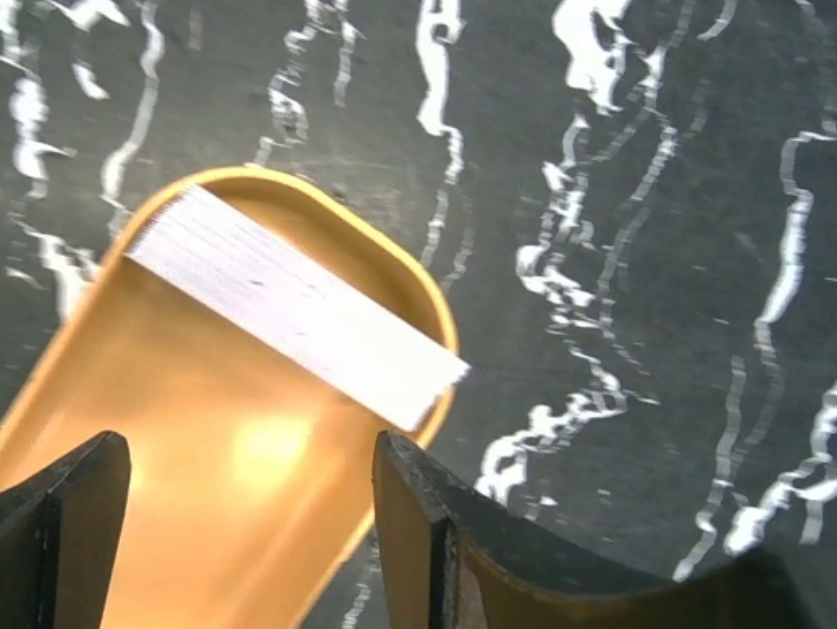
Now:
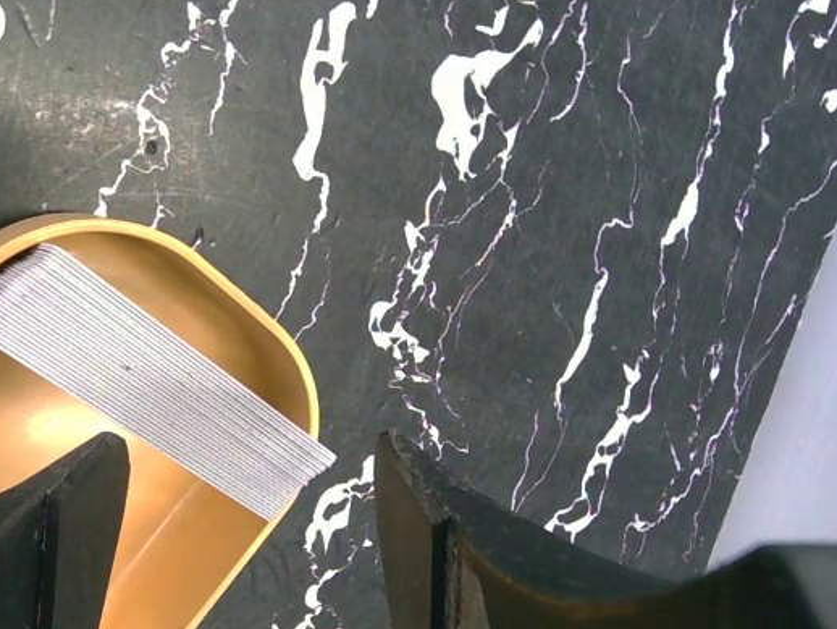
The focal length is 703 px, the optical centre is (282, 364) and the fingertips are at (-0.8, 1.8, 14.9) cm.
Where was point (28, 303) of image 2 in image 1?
[171, 231]
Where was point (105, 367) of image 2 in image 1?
[238, 282]
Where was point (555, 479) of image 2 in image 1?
[775, 435]
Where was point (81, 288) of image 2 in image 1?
[213, 215]
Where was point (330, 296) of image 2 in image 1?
[474, 244]
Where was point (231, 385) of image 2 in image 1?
[357, 299]
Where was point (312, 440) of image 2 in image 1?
[450, 354]
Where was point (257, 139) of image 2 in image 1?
[384, 104]
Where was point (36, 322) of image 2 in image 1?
[178, 246]
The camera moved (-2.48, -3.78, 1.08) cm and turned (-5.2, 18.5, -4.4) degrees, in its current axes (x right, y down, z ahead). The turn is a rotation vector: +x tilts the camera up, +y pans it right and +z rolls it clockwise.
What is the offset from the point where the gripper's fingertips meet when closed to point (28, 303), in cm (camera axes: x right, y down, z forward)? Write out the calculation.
Same point in image 1: (171, 231)
Lens distortion: small
Without the rotation = (171, 231) rotated by (5.2, -18.5, 4.4) degrees = (-74, 125)
Parallax in y = 125 - 303 = -178 px
Pixels from centre = 125 - 364 = -239 px
Depth = (focal length * move down - pixels from centre * move ahead) / parallax = (703 * (-3.78) - (-239) * 1.08) / (-178) = (-2657.34 - (-258.12)) / (-178) = -2399.22 / (-178) = 13.5 cm
Right of the camera = (x - centre x) * depth / focal length = (28 - 282) * 13.5 / 703 = -4.9 cm
Down from the camera = (y - centre y) * depth / focal length = (303 - 364) * 13.5 / 703 = -1.2 cm
Offset = (right, down, depth) - fingertips = (-4.9, -1.2, 13.5) - (-0.8, 1.8, 14.9) = (-4.1, -3.0, -1.4) cm
Between the fingers? no
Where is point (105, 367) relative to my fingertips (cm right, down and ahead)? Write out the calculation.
Same point in image 1: (238, 282)
Lens distortion: small
Without the rotation = (238, 282) rotated by (5.2, -18.5, 4.4) degrees = (4, 194)
Parallax in y = 194 - 367 = -173 px
Pixels from centre = 194 - 364 = -170 px
Depth = (focal length * move down - pixels from centre * move ahead) / parallax = (703 * (-3.78) - (-170) * 1.08) / (-173) = (-2657.34 - (-183.6)) / (-173) = -2473.74 / (-173) = 14.3 cm
Right of the camera = (x - centre x) * depth / focal length = (105 - 282) * 14.3 / 703 = -3.6 cm
Down from the camera = (y - centre y) * depth / focal length = (367 - 364) * 14.3 / 703 = 0.1 cm
Offset = (right, down, depth) - fingertips = (-3.6, 0.1, 14.3) - (-0.8, 1.8, 14.9) = (-2.8, -1.7, -0.6) cm
Between the fingers? maybe
